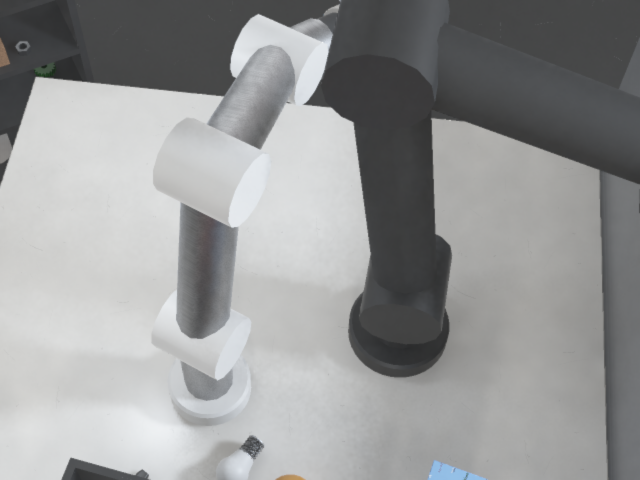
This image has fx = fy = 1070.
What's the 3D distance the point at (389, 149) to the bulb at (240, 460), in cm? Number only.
50.0
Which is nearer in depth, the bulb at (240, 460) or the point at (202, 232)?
point at (202, 232)
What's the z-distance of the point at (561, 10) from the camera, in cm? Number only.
266.5
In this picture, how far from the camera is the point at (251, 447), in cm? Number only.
138.6
